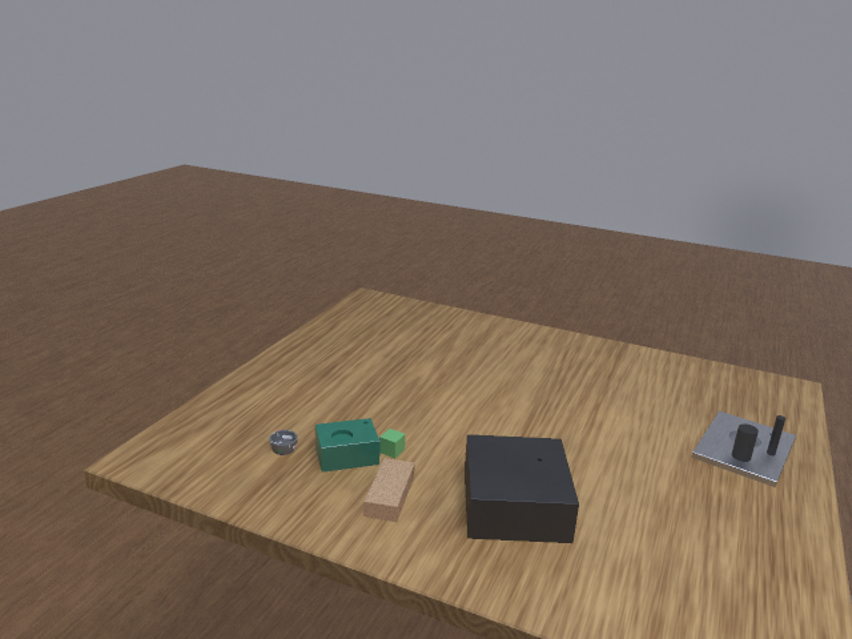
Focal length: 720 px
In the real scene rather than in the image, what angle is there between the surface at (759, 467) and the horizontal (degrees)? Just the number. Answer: 1
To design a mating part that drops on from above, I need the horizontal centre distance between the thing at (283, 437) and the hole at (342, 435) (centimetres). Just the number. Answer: 8.2
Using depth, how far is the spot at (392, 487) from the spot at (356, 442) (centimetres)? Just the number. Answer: 8.8
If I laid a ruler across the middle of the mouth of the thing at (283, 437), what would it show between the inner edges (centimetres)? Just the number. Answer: 3.3
